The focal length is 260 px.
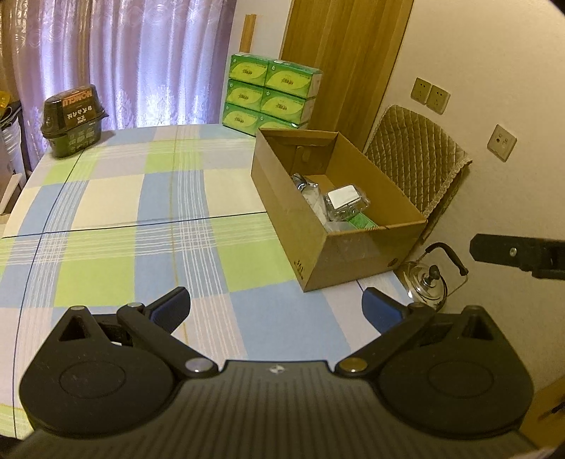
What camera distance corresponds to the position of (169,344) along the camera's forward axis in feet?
0.22

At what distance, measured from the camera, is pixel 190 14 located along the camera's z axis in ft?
3.56

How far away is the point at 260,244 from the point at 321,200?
0.14 m

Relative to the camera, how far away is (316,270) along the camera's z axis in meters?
0.38

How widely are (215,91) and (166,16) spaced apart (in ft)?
2.01

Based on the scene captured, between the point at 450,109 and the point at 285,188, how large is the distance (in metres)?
0.74

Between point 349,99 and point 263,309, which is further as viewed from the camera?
point 349,99

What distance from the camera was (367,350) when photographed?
66mm

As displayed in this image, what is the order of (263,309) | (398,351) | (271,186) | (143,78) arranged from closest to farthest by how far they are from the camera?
1. (398,351)
2. (263,309)
3. (271,186)
4. (143,78)

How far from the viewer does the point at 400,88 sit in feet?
2.92

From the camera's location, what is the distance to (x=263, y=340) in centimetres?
34.3

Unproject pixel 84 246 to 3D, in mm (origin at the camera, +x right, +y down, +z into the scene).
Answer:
(-348, 37, 384)

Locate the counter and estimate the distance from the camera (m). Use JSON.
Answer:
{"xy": [106, 198], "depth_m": 0.482}

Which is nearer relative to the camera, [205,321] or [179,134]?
[205,321]

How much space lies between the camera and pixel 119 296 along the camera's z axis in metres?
0.34

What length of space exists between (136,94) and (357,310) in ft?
5.48

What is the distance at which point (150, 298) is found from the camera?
0.35 meters

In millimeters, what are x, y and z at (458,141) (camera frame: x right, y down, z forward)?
(621, -288, 711)
